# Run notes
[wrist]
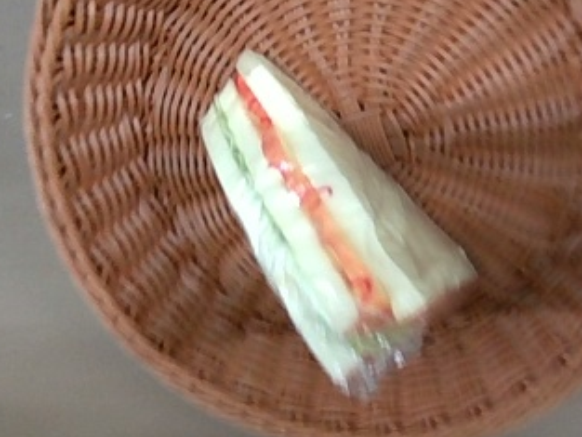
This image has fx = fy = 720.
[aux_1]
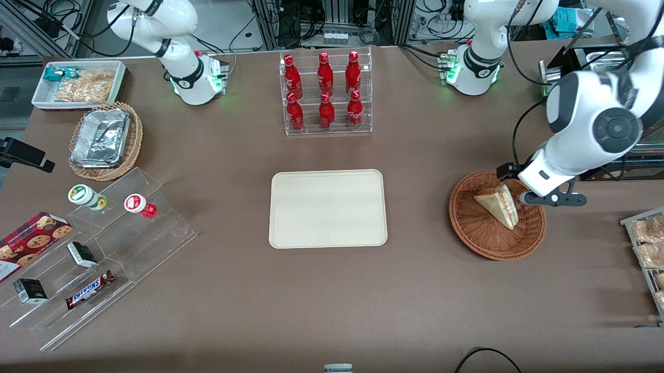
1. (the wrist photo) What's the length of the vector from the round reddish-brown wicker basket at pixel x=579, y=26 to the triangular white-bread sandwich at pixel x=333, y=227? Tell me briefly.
Roughly 146 mm.
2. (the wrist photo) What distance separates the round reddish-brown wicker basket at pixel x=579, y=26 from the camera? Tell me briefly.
The camera is 307 mm from the round reddish-brown wicker basket at pixel x=579, y=26.
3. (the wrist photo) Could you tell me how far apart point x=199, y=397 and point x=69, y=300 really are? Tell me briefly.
It comes to 106 mm.
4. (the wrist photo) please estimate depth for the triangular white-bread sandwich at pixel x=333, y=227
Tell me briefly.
273 mm.
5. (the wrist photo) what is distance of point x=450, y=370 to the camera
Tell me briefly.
It's roughly 349 mm from the lens.
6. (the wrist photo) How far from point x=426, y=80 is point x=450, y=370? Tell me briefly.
That's roughly 142 mm.
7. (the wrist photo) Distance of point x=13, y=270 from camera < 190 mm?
no
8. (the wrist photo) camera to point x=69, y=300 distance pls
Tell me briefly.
418 mm, roughly.
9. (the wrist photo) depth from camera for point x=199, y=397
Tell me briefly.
Roughly 358 mm.
